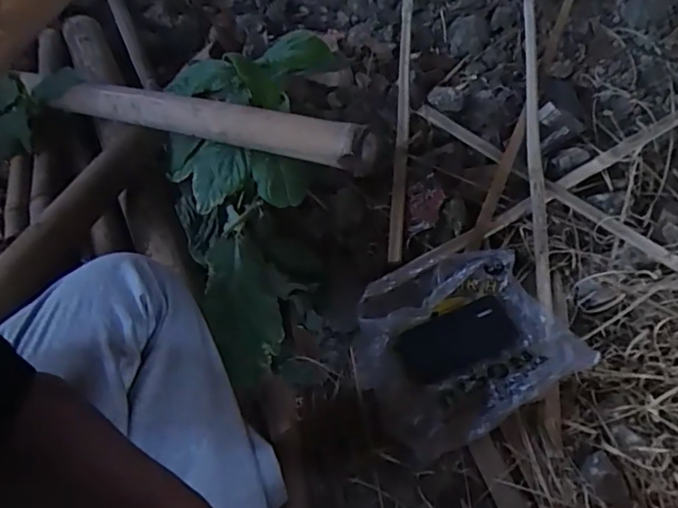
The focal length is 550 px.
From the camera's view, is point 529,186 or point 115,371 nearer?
point 115,371

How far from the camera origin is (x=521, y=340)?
786 millimetres

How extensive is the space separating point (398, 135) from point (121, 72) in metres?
0.559

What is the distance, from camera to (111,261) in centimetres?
60.1

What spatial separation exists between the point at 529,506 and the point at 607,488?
0.329 feet

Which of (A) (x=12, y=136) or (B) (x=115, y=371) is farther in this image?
(A) (x=12, y=136)

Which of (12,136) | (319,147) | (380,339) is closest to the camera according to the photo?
(319,147)

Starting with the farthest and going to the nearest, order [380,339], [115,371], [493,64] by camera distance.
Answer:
[493,64] → [380,339] → [115,371]

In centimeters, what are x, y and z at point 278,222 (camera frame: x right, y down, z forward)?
(-8.8, -4.6, 80.6)

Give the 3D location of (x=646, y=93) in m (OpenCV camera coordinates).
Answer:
(0.608, -0.317, 1.092)

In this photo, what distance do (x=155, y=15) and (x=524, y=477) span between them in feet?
3.801

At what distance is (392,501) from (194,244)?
0.420 m

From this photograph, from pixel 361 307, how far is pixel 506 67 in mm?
645

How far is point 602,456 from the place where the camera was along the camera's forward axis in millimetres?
700

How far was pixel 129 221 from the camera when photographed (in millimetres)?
822

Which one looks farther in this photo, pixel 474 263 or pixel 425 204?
pixel 425 204

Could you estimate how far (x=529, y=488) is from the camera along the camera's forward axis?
66.9 cm

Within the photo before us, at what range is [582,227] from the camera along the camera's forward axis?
35.45 inches

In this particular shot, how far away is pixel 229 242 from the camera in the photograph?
0.686 metres

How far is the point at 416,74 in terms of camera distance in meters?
1.152

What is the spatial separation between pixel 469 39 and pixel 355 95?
280 mm

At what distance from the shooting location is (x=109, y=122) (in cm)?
85.9

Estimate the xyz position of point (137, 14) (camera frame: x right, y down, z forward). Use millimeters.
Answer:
(-433, -515, 1186)
